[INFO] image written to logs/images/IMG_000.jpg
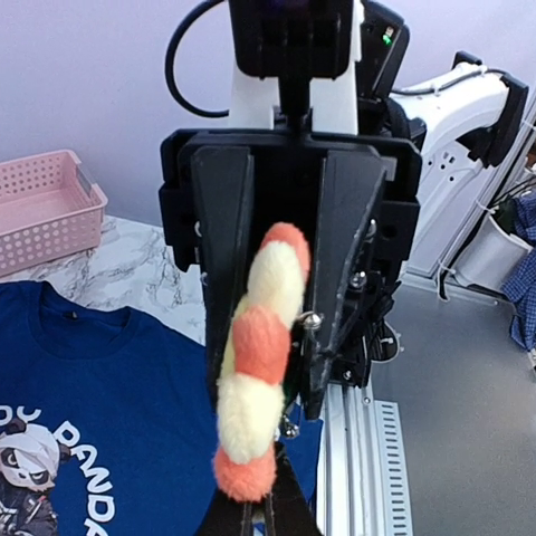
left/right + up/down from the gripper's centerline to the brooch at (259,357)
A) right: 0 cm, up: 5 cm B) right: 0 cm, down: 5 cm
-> A
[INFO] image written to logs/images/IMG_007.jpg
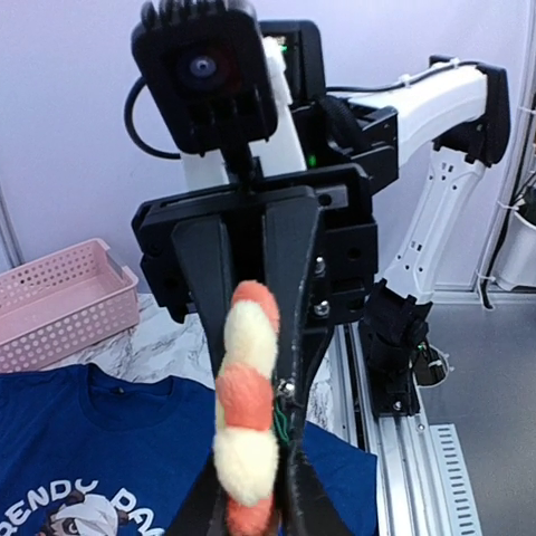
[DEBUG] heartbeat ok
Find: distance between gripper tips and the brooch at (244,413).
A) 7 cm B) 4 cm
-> B
